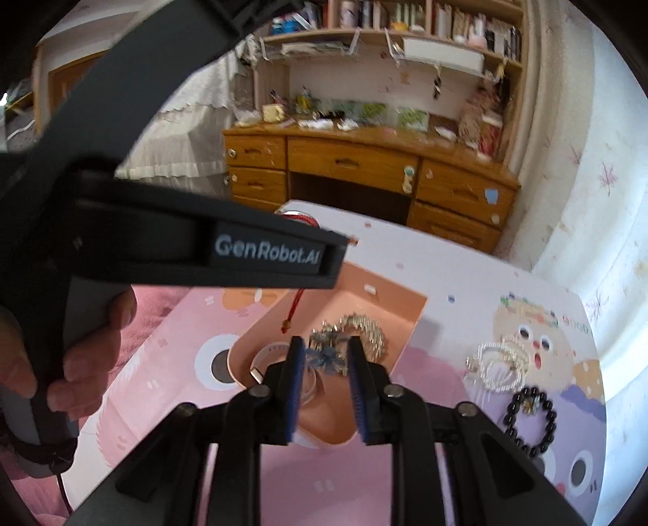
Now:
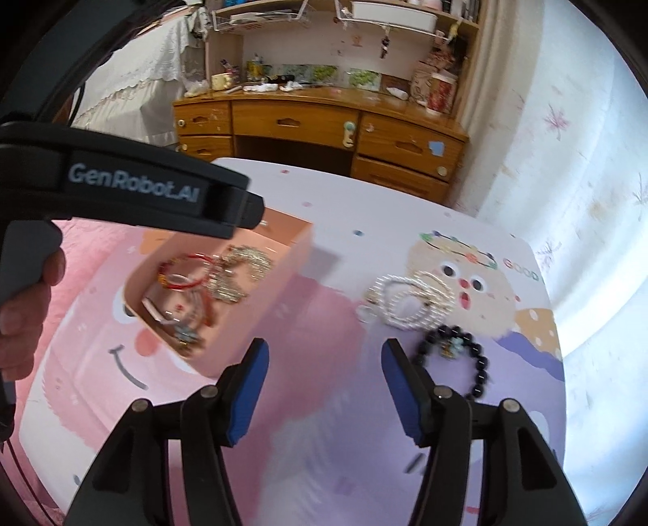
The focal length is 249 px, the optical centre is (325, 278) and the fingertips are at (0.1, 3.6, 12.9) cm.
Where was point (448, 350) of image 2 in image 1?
[529, 407]
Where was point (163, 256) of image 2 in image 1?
[273, 320]
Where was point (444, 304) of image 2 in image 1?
[525, 367]
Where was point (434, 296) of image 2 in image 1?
[517, 361]
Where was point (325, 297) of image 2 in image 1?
[434, 367]
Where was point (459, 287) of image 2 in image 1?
[533, 349]
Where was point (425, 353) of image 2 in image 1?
[514, 412]
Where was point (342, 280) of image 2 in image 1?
[446, 349]
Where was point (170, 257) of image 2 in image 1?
[279, 323]
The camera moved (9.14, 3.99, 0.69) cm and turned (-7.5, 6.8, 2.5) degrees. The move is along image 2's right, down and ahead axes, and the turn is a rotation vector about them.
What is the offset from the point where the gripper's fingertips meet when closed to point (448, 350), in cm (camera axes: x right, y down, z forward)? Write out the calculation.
In image 1: (529, 407)
Lens distortion: too large to triangulate
Estimated depth: about 21.7 cm
Right of the camera: about 12.2 cm
Down from the camera: about 7.1 cm
From the fingertips = (right, down, depth) - fingertips = (12.2, 7.1, 21.7) - (0.1, 3.6, 12.9) = (12.1, 3.5, 8.8) cm
Between the fingers? no
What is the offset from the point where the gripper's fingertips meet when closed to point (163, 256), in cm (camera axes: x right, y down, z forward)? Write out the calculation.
In image 1: (273, 320)
Lens distortion: too large to triangulate
Estimated depth: about 22.4 cm
Right of the camera: about -17.2 cm
Down from the camera: about -2.4 cm
From the fingertips = (right, down, depth) - fingertips = (-17.2, -2.4, 22.4) - (0.1, 3.6, 12.9) = (-17.3, -6.0, 9.5) cm
Between the fingers? no
